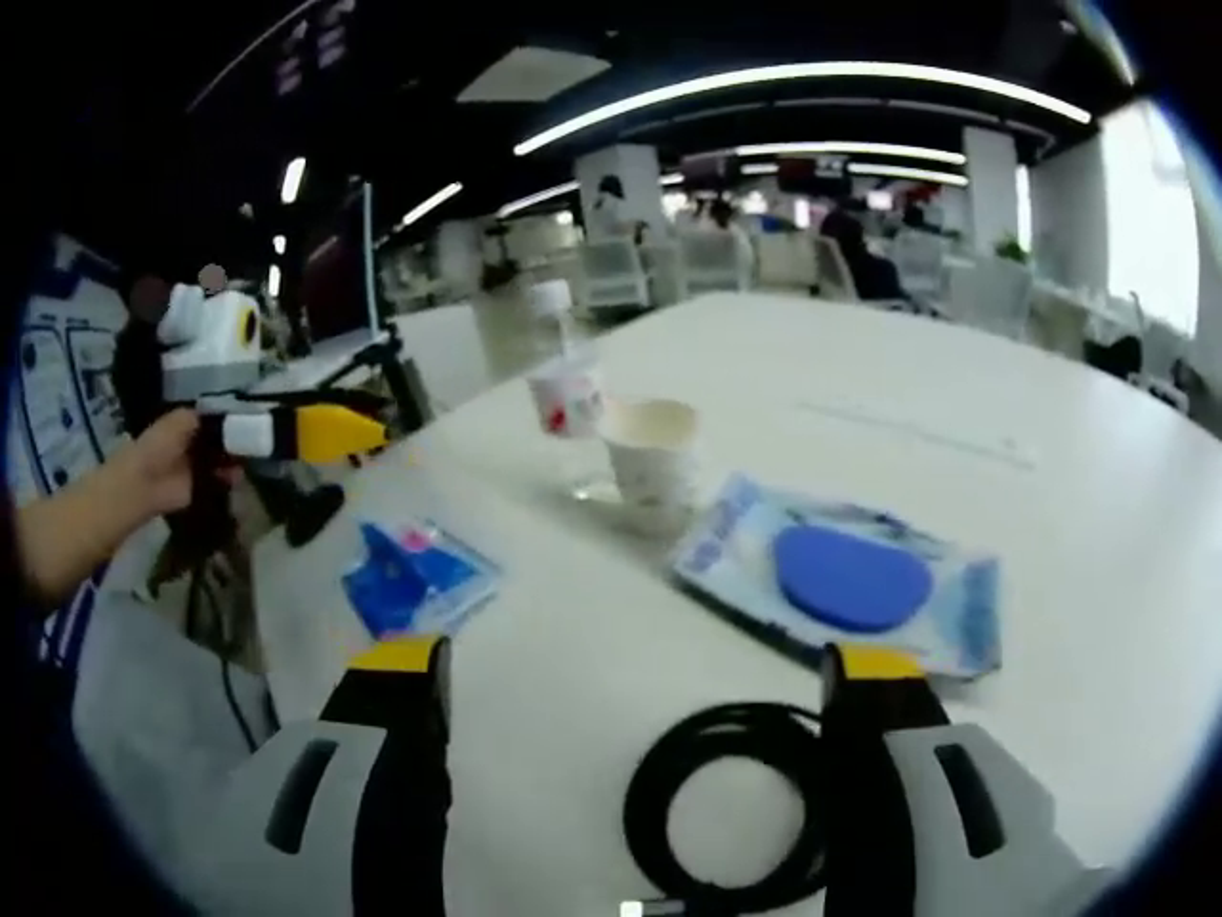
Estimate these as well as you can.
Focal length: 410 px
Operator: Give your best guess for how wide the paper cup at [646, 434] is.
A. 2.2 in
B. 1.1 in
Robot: A
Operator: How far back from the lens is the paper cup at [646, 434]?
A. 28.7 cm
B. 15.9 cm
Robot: A
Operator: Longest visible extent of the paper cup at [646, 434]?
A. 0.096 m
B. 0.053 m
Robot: A
